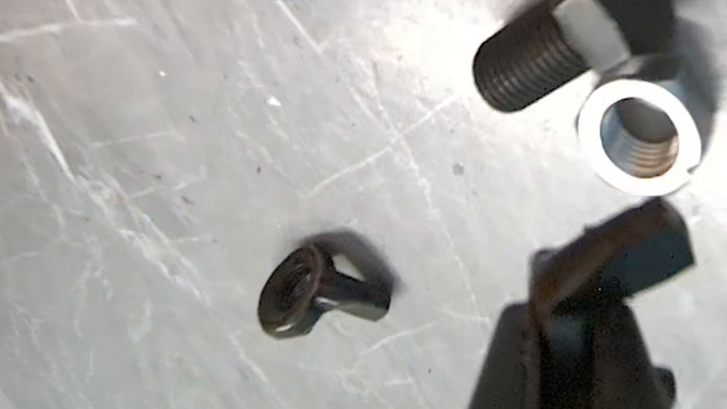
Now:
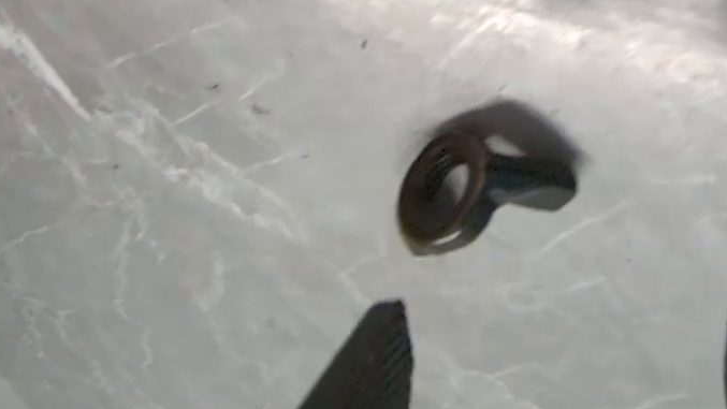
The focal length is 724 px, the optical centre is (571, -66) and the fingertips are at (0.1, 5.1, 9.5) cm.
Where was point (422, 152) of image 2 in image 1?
[287, 257]
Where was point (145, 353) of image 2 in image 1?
[89, 366]
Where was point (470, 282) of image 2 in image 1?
[319, 362]
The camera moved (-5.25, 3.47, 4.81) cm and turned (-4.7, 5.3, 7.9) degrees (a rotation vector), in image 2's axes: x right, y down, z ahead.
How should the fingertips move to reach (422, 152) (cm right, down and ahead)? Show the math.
Match in image 1: (287, 257)
Lens distortion: small
Without the rotation = (287, 257) rotated by (4.7, -5.3, -7.9) degrees = (263, 239)
Disparity in x = 263 − 422 = -159 px
Pixels from centre = 263 − 571 = -308 px
Depth = (focal length × move right − pixels from centre × move ahead) / disparity = (724 × (-5.25) − (-308) × 4.81) / (-159) = (-3801 − (-1481.48)) / (-159) = -2319.52 / (-159) = 14.6 cm
Right of the camera ≈ -3.0 cm
Down from the camera ≈ 4.1 cm
Offset = (right, down, depth) − fingertips = (-3.0, 4.1, 14.6) − (0.1, 5.1, 9.5) = (-3.1, -1.0, 5.1) cm
Between the fingers? no
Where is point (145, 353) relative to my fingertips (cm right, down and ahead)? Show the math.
Match in image 1: (89, 366)
Lens distortion: small, but non-square pixels can throw off triangulation
Depth by eye ≈ 18.7 cm
Right of the camera ≈ -11.0 cm
Down from the camera ≈ 10.1 cm
Offset = (right, down, depth) − fingertips = (-11.0, 10.1, 18.7) − (0.1, 5.1, 9.5) = (-11.1, 5.0, 9.2) cm
Between the fingers? no
